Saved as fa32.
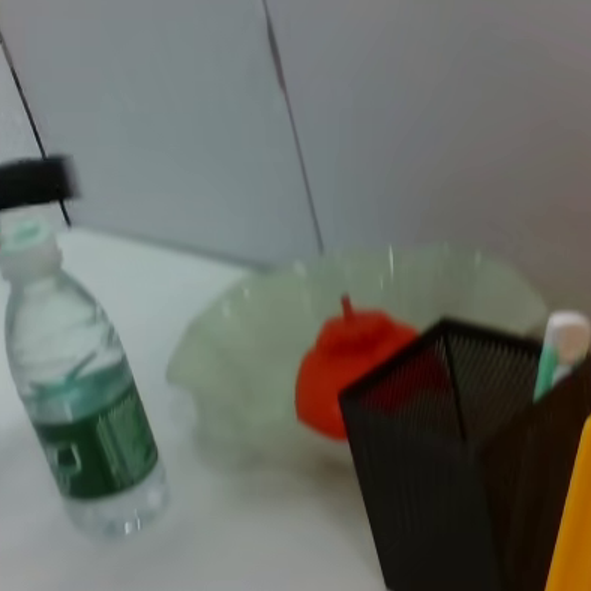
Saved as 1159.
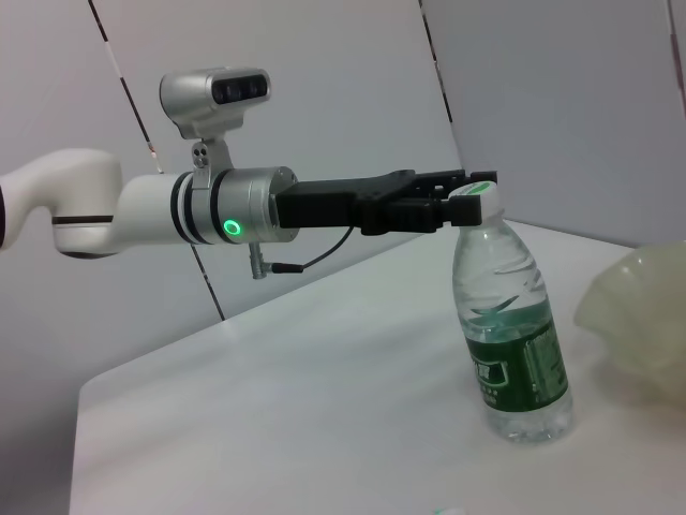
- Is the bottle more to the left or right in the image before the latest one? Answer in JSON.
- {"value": "left"}
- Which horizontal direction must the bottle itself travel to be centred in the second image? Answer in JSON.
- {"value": "left"}
